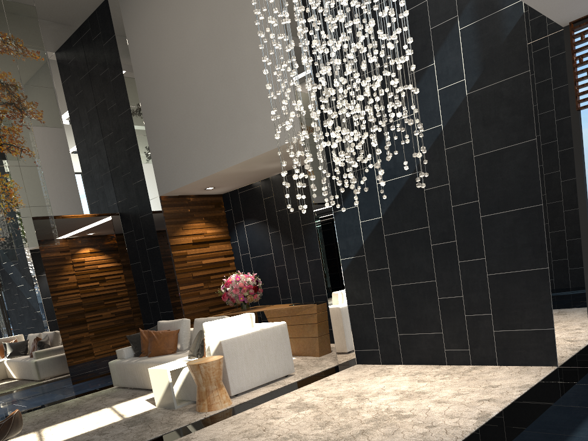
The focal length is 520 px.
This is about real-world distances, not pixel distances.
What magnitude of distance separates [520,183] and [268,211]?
477cm

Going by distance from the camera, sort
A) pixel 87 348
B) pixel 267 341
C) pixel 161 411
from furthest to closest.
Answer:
pixel 87 348 > pixel 267 341 > pixel 161 411

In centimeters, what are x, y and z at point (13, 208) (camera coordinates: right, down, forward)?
(-394, -15, 758)

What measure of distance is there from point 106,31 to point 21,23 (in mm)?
1404

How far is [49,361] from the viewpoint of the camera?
8.24m

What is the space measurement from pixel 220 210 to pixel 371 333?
4.50m

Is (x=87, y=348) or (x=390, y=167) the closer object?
(x=390, y=167)

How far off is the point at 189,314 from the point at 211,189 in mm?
2119

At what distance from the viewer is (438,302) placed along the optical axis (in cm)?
544

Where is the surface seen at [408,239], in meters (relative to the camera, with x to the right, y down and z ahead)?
(1.22, 0.20, 5.67)

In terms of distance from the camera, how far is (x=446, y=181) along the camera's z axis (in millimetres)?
5369

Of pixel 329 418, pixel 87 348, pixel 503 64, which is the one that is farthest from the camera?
pixel 87 348

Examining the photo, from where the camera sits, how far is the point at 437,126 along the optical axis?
17.8ft

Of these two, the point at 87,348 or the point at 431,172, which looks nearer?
the point at 431,172

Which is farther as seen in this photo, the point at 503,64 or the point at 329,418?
the point at 503,64

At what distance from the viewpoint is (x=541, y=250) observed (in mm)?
4737

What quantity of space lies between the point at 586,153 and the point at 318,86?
2284 millimetres

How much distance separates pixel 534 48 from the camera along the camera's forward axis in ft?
15.8

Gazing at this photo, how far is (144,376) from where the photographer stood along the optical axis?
22.0ft

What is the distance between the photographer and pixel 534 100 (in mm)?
4810

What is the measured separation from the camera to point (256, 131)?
717 cm

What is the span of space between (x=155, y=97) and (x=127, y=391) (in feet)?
14.7

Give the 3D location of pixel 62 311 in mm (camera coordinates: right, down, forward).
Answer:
(-5125, 1981, 11401)
